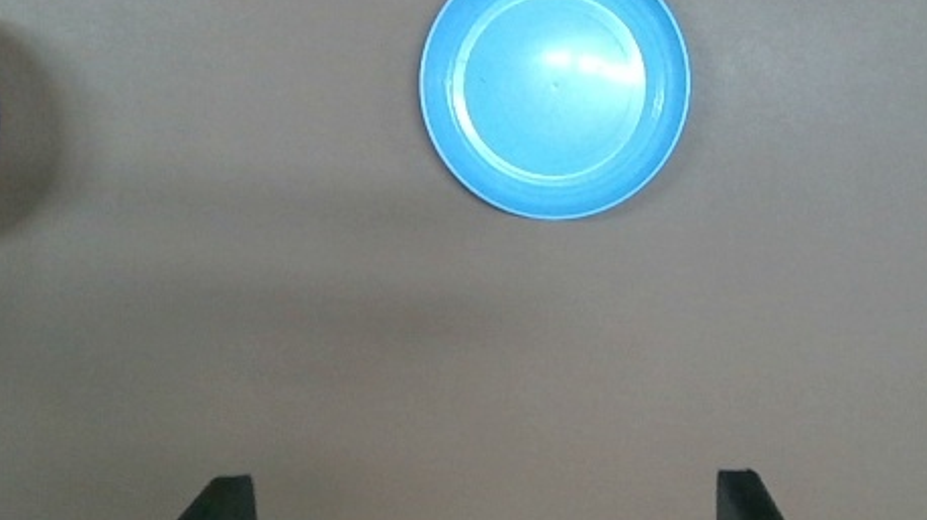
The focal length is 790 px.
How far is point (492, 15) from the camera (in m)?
0.585
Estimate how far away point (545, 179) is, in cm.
59.9
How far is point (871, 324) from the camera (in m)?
0.616
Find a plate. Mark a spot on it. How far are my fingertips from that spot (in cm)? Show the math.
Where the fingertips would meet: pixel (487, 486), depth ≈ 16.4 cm
Plate: pixel (555, 88), depth ≈ 59.2 cm
Ahead = object depth − fingertip depth = 59.2 − 16.4 = 42.8 cm
Right of the fingertips ≈ 2.3 cm
Down from the fingertips ≈ -14.5 cm
Straight-line distance = √(ahead² + right² + down²) = √(42.8² + 2.3² + (-14.5)²) = 45.2 cm
